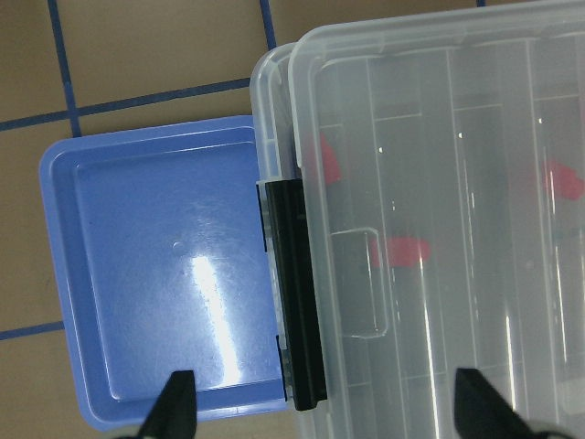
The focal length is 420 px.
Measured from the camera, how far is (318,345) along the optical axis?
331 millimetres

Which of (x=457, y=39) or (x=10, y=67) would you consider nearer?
(x=457, y=39)

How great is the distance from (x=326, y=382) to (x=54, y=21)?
0.489 meters

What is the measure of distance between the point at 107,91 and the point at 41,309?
26.7cm

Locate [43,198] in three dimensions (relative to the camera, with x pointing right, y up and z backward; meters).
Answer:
(-0.278, 0.023, -0.463)

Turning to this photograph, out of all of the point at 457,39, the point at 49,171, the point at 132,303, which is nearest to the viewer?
the point at 457,39

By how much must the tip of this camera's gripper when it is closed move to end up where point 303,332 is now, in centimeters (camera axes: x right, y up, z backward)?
(-0.7, -2.9, -16.6)

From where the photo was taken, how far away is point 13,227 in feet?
1.611

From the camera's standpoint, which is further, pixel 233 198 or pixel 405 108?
pixel 233 198

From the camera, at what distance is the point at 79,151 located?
46.4 centimetres

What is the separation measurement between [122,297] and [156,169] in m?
0.155

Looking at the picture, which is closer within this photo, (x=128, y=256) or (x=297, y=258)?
(x=297, y=258)

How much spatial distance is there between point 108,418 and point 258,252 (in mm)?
253

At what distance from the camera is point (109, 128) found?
48.7cm

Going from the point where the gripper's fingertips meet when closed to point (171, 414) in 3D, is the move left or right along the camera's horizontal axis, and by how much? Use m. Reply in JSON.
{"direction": "left", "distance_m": 0.046}

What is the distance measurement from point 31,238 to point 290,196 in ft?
1.148

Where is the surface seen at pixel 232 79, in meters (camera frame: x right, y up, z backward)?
(-0.073, 0.161, -0.487)

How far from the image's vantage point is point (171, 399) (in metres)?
0.123

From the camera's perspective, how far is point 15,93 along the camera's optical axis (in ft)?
1.589

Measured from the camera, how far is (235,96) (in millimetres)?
487

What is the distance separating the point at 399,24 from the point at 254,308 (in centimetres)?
33.7

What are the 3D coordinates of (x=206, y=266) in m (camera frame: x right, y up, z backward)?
(-0.106, -0.056, -0.495)

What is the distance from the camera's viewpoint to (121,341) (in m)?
0.498

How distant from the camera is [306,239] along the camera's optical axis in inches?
12.93

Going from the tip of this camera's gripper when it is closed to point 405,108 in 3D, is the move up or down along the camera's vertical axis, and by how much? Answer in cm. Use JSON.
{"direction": "up", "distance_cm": 14.9}

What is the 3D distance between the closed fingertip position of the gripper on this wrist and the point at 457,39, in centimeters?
27.9

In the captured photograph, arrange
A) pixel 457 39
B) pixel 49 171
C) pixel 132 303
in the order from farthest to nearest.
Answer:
pixel 132 303 > pixel 49 171 > pixel 457 39
